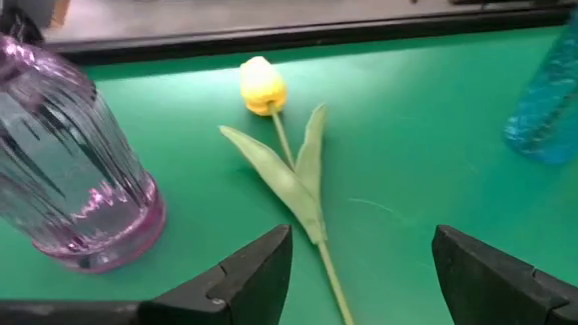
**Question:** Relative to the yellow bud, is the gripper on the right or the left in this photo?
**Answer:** right

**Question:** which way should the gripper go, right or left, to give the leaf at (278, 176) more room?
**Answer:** right

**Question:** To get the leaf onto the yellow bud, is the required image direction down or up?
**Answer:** up

